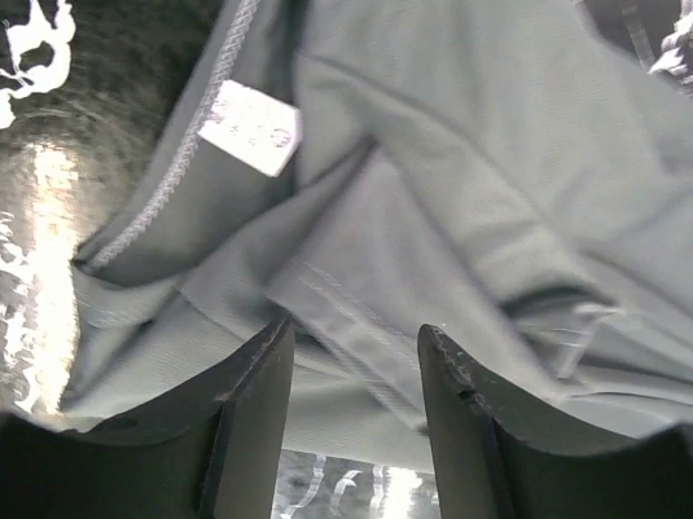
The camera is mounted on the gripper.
The spot at (305, 36) and the spot at (591, 329): which is further from the camera?
[a] the spot at (591, 329) [b] the spot at (305, 36)
a
Pick the farther one: the spot at (34, 276) or the spot at (556, 277).
[a] the spot at (556, 277) [b] the spot at (34, 276)
a
Estimate how far the spot at (556, 277) lies from the spot at (305, 36) in the physical scene.
[a] 15.8 cm [b] 68.7 cm [c] 25.8 cm [d] 42.1 cm
a
Estimate the distance between the camera and the spot at (131, 184).
[a] 77.3 cm [b] 36.3 cm [c] 17.1 cm [d] 8.0 cm
c
How far back from the lens is the spot at (218, 390)?
[a] 9.2 cm [b] 4.0 cm [c] 6.1 cm
a
